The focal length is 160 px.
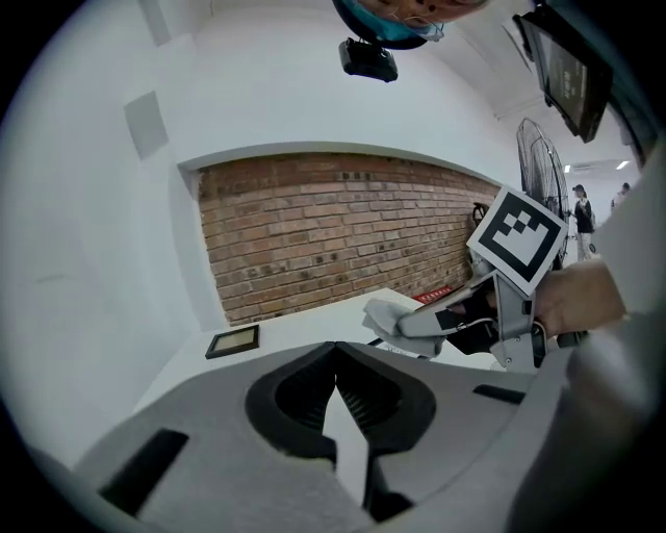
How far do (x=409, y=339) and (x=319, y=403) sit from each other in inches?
5.25

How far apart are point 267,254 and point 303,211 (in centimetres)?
26.0

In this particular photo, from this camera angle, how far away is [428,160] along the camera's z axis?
828mm

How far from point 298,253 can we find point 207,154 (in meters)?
0.572

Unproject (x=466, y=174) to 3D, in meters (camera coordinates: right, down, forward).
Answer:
(1.281, -0.883, 1.107)

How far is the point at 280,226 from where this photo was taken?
692 mm

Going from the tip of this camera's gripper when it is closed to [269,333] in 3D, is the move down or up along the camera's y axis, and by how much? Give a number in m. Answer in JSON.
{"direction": "down", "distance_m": 0.150}

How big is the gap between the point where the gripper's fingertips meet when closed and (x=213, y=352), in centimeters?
42.8

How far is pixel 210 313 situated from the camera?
546mm

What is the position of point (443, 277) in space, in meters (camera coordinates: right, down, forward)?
(0.871, 0.090, 1.088)

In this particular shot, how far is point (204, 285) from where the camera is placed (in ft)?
1.797

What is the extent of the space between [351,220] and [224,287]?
27.80 inches

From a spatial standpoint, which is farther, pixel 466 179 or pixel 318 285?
pixel 466 179

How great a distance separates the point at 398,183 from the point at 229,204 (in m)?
0.935

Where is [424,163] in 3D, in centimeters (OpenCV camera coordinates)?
(65.3, -73.7, 92.0)

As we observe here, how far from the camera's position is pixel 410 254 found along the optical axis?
94.7cm

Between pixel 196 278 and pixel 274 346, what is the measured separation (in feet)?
1.433

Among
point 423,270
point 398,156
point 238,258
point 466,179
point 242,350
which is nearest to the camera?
point 242,350

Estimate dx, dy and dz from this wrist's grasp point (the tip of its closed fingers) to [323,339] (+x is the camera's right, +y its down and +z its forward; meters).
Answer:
(-0.034, 0.133, 0.263)

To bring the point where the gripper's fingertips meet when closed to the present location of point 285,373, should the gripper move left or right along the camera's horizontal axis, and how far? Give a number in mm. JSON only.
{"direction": "left", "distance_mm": 30}

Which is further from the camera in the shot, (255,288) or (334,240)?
(334,240)

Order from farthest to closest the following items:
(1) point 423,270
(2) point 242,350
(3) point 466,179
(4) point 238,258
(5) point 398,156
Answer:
1. (3) point 466,179
2. (1) point 423,270
3. (5) point 398,156
4. (4) point 238,258
5. (2) point 242,350

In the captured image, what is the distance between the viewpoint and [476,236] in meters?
0.097

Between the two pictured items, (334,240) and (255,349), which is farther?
(334,240)

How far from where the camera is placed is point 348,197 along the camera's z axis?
778mm

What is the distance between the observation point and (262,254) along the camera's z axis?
2.230ft

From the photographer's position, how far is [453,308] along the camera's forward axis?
119 mm
